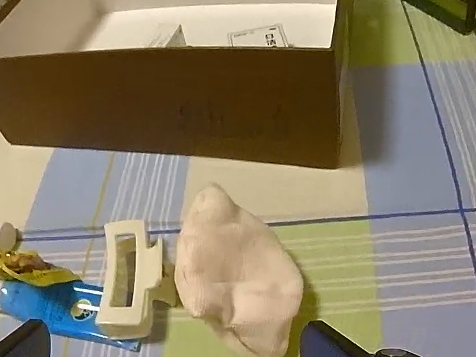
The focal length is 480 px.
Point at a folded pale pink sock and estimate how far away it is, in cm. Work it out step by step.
Position in the image: (240, 283)
Edge pixels: (181, 226), (292, 326)
Apparent size = √((292 - 181)² + (326 - 226)²) = 149 px
Actual size ≈ 9.0 cm
Distance = focal length × actual size / apparent size = 480 × 9.0 / 149 = 29.0 cm
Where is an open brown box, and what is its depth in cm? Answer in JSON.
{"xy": [151, 104], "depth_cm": 37.5}
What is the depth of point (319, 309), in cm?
31.1
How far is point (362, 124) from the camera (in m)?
0.390
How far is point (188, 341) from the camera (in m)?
0.323
